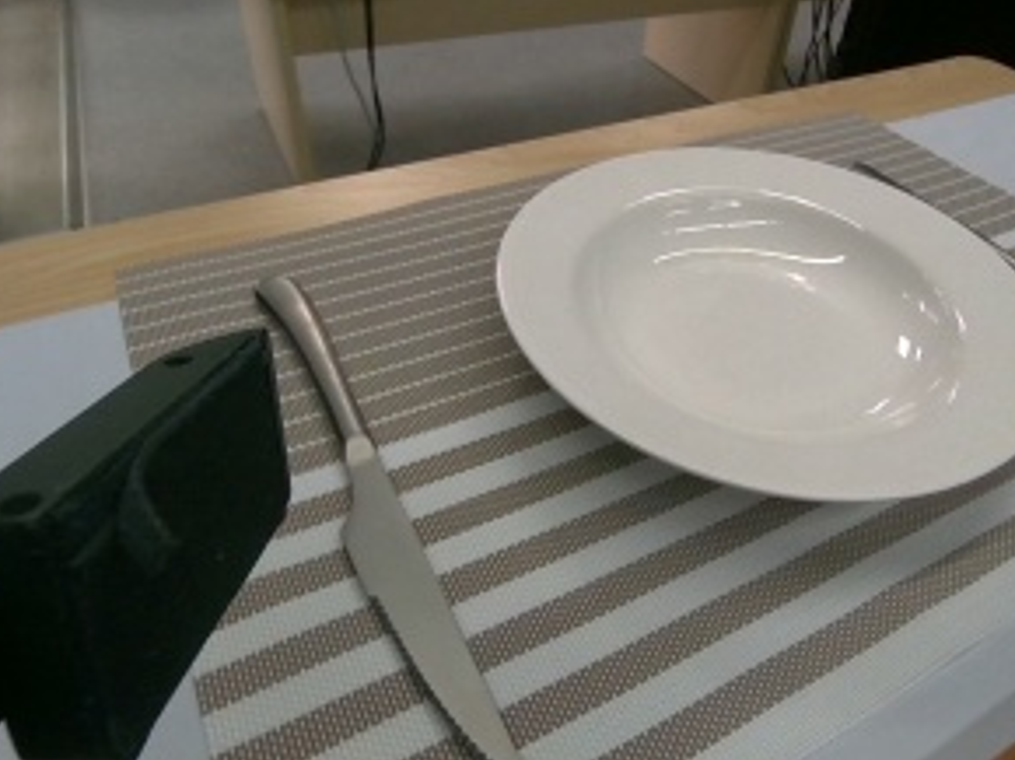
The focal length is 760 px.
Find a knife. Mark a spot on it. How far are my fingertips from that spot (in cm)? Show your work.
Where the fingertips would meet: at (645, 357), depth ≈ 11.2 cm
Knife: at (383, 544), depth ≈ 23.7 cm
Ahead = object depth − fingertip depth = 23.7 − 11.2 = 12.5 cm
Right of the fingertips ≈ -7.1 cm
Down from the fingertips ≈ 6.1 cm
Distance = √(ahead² + right² + down²) = √(12.5² + (-7.1)² + 6.1²) = 15.6 cm
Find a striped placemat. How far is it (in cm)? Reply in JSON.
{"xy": [698, 618], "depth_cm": 22.7}
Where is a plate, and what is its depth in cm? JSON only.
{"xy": [764, 316], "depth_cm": 33.0}
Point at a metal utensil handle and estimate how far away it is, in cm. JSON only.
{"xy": [281, 295], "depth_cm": 31.6}
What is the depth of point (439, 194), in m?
0.43
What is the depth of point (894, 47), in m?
1.47
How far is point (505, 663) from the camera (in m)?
0.21
